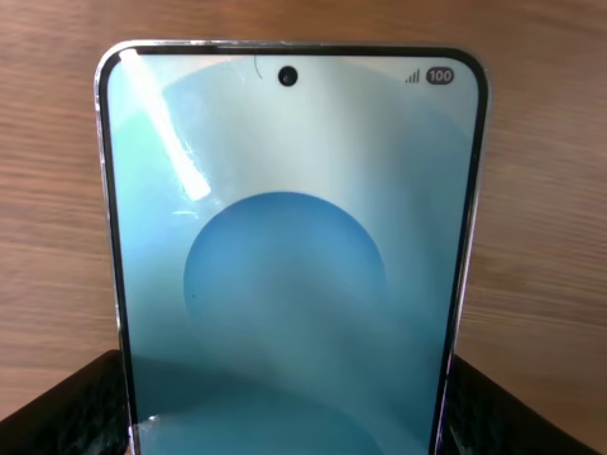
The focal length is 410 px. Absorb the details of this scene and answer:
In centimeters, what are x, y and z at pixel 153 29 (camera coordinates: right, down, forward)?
(-4.8, -6.3, 12.8)

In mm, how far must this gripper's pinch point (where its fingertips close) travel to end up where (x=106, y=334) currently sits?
115

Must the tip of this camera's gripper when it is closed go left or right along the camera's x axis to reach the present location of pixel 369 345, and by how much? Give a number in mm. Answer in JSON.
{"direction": "right", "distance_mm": 19}

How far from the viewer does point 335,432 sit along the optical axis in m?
0.088

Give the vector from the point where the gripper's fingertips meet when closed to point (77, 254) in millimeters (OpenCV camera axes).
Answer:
(-84, -23, 63)

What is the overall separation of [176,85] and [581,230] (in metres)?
0.182

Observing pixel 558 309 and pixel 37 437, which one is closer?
pixel 37 437

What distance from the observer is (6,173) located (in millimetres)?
141

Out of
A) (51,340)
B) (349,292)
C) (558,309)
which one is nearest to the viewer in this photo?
(349,292)

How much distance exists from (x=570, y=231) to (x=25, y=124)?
218 mm

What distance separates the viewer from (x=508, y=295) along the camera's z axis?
191mm

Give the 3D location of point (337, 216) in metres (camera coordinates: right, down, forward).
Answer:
(0.006, -0.002, 0.075)

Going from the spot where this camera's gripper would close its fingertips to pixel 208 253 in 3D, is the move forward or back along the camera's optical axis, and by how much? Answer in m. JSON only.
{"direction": "back", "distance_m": 0.019}

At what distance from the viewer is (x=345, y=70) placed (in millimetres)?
71

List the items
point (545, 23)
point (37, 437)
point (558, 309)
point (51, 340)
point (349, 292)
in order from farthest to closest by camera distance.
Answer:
point (558, 309), point (51, 340), point (545, 23), point (349, 292), point (37, 437)

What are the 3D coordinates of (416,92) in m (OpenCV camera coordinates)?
(0.019, -0.023, 0.072)

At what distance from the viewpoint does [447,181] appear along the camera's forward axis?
0.075 m

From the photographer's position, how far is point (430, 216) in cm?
7.6

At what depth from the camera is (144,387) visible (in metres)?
0.083

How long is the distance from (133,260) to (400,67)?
0.059 meters

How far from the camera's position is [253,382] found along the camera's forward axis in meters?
0.083

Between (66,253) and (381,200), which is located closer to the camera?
(381,200)

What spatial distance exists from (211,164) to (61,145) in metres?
0.098

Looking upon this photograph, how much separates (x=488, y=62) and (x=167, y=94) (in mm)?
121

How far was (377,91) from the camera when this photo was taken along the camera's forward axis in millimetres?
71

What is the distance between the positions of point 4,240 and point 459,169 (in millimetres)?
164

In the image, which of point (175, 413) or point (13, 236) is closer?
point (175, 413)
